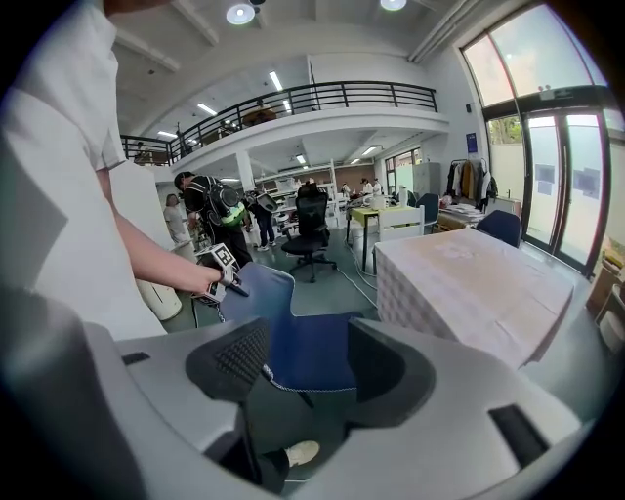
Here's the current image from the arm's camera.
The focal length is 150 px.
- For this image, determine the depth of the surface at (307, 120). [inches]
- 100.6 inches
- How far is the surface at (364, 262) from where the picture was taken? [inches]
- 68.6 inches
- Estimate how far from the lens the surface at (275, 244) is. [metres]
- 3.447 metres
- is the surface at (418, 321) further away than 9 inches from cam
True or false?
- true
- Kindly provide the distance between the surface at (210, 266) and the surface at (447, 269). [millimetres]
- 764 millimetres
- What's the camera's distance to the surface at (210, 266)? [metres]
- 0.371 metres
